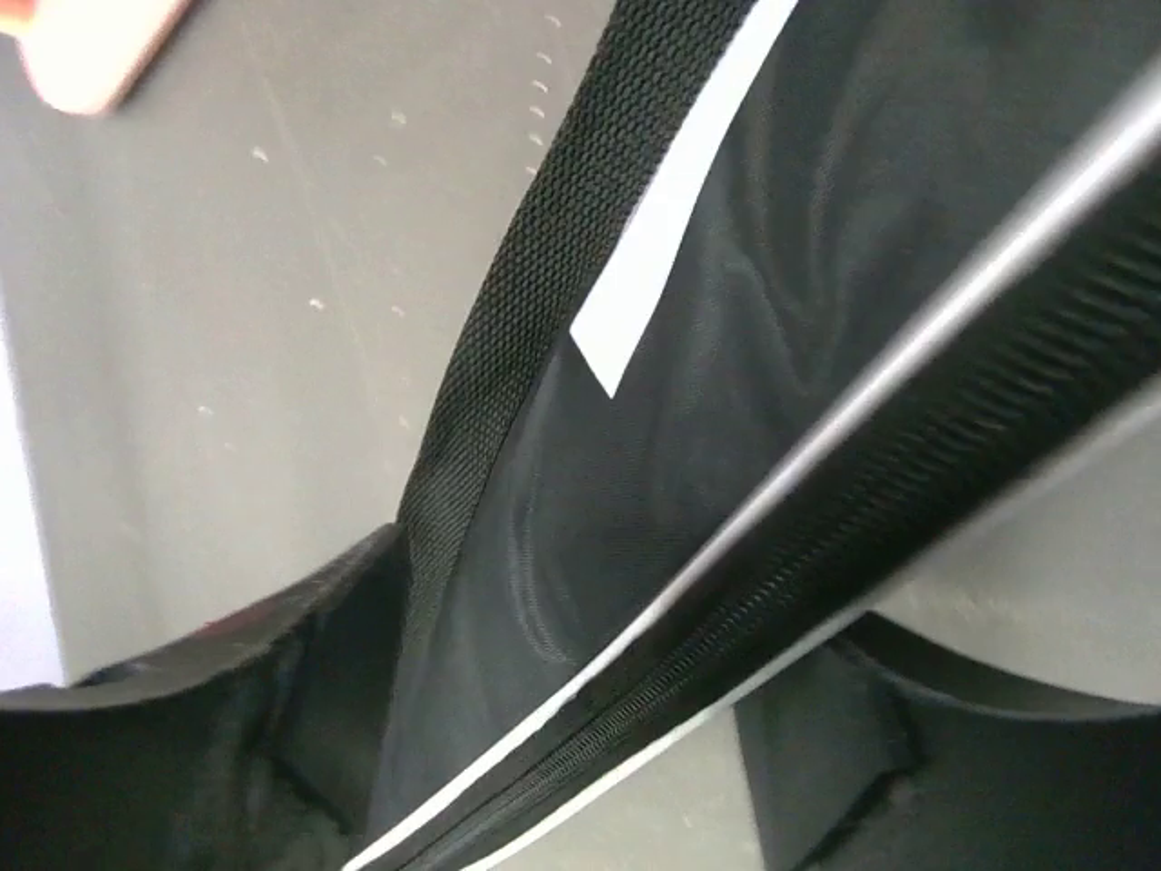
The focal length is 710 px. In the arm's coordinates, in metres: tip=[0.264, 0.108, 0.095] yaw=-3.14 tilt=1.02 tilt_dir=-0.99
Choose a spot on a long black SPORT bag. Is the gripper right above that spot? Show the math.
Long black SPORT bag: at (824, 273)
Where the gripper would land: (747, 494)
Error right in the image ≈ 0.033 m
Error up in the image ≈ 0.058 m
Image right, in the arm's axes = (cos(yaw), sin(yaw)) = (cos(-3.14), sin(-3.14)) = (-1.000, -0.002)
Image up, in the arm's axes = (-sin(yaw), cos(yaw)) = (0.002, -1.000)
Move = error right × image right + error up × image up = 0.033 × (-1.000, -0.002) + 0.058 × (0.002, -1.000) = (-0.033, -0.058) m
New position = tip + move = (0.264, 0.108) + (-0.033, -0.058) = (0.231, 0.050) m
Distance to move = √((-0.033)² + (-0.058)²) = 0.067 m
Lined up (within 0.02 m)? 0.067 ≥ 0.02, so no
